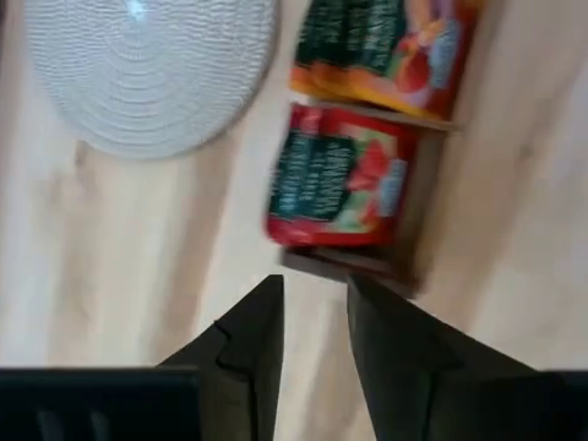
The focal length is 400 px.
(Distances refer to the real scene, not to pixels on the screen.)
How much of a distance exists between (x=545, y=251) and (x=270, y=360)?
0.21 m

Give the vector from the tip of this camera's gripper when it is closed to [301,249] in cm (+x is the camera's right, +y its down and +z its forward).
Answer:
(-0.3, -0.6, 9.3)

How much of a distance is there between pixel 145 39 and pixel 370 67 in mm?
170

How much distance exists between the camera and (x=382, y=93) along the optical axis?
18.2 centimetres

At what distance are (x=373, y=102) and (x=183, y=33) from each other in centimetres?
14.5

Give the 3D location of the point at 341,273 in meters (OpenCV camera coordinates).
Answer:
(0.023, 0.026, 0.193)

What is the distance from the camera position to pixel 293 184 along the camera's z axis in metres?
0.19

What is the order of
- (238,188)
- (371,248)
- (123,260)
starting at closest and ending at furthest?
(371,248) → (238,188) → (123,260)

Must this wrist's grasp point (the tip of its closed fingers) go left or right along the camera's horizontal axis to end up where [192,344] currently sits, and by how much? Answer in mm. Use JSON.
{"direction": "left", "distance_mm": 24}

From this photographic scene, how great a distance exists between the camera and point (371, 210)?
0.21m

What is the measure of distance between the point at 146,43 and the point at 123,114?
5.1 cm

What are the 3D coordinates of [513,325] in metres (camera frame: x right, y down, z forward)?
(0.129, 0.062, 0.235)

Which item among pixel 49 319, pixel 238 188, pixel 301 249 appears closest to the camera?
pixel 301 249

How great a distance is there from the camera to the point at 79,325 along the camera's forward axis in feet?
1.07

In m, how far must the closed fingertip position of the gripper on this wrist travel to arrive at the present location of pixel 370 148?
0.11

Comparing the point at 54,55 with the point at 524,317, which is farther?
the point at 54,55

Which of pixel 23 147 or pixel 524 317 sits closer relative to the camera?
pixel 524 317

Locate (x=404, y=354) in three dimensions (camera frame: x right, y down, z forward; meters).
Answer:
(0.019, 0.023, 0.068)

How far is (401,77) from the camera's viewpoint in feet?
0.60

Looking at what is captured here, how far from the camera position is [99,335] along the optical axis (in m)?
0.32

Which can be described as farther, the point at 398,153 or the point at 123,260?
the point at 123,260

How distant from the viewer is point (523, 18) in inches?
8.35

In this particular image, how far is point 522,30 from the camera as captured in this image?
21.3 centimetres

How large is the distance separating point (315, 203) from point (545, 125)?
5.30 inches

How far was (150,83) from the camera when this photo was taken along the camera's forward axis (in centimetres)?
26.8

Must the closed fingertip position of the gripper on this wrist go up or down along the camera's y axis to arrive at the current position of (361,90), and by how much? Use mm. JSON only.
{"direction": "up", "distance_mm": 78}

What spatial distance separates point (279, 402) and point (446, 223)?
0.17 metres
